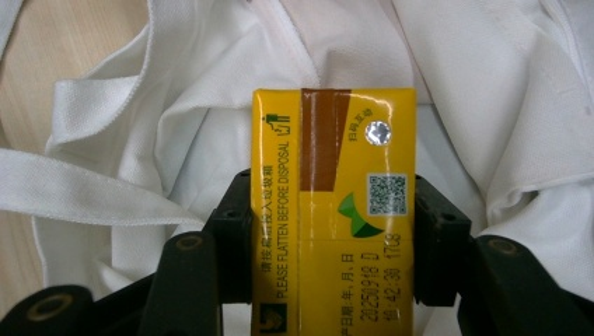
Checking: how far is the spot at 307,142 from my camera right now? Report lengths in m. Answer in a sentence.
Its depth is about 0.072 m.
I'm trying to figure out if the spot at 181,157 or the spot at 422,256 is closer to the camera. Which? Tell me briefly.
The spot at 422,256.
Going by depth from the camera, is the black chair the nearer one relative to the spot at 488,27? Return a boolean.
I can't answer that: there isn't a black chair in the photo.
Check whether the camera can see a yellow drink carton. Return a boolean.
true
